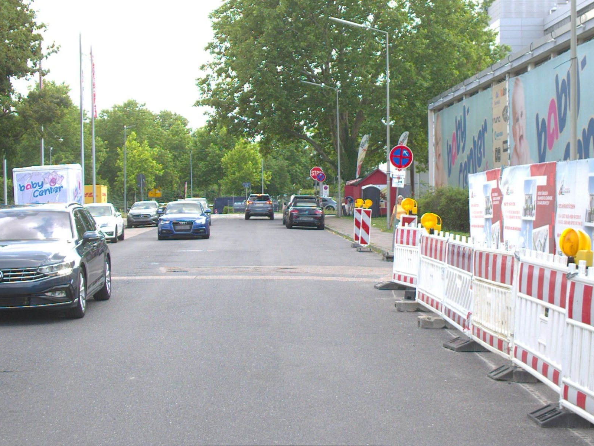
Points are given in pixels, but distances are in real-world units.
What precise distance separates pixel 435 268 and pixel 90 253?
453cm

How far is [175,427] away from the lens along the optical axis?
28.2 feet

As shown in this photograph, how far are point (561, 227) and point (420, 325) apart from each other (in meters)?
2.79

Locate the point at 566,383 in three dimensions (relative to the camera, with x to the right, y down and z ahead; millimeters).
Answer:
(1953, 1155, 9245)

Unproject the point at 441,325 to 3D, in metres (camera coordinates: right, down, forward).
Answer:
(1.72, 1.20, 15.15)

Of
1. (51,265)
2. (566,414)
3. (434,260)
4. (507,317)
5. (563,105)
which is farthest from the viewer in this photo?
(563,105)

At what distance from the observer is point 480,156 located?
64.7 meters

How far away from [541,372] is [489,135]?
53.6 meters

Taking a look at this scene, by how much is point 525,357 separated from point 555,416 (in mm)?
1999

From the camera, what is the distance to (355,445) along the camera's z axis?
8005 mm

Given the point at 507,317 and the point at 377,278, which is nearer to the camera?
the point at 507,317

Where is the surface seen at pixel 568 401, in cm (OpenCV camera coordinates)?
(214, 140, 1005)

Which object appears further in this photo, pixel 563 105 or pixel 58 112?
pixel 58 112

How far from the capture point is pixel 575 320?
29.1 feet

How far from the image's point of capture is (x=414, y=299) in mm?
19572

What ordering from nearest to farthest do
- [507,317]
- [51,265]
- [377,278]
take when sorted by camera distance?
[507,317], [51,265], [377,278]

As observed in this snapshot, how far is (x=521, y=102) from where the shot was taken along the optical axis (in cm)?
5496

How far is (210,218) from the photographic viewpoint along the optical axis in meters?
46.2

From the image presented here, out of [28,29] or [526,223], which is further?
[28,29]

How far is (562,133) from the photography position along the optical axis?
47.4 metres

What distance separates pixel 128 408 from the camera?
922cm

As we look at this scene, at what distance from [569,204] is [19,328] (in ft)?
23.9

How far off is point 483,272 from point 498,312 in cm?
133
